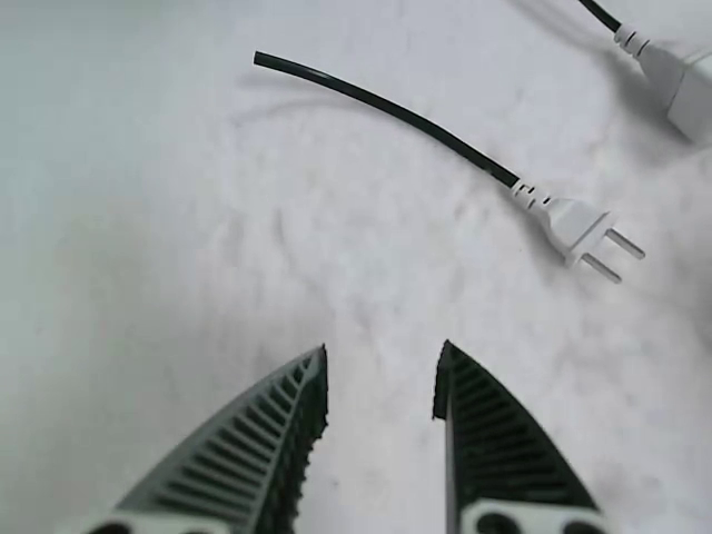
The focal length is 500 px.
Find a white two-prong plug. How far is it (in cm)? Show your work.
Position in the image: (574, 227)
Opposite edges: (565, 260), (585, 203)
Apparent size = sqrt((585 - 565)^2 + (260 - 203)^2) = 60 px
Physical size ≈ 2.2 cm
Distance = focal length * physical size / apparent size = 500 * 2.2 / 60 = 18.3 cm
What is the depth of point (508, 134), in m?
0.21
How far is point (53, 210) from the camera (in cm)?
23.4
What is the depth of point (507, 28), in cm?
22.9
